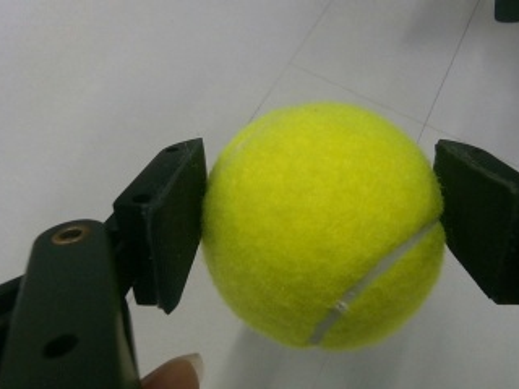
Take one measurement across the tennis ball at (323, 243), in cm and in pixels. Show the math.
Real span ≈ 5.3 cm
Opposite edges: (323, 102), (323, 346)
Span in the image = 346 − 102 = 244 px
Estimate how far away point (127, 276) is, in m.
0.074
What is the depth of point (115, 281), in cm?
6.0
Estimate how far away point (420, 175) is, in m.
0.074
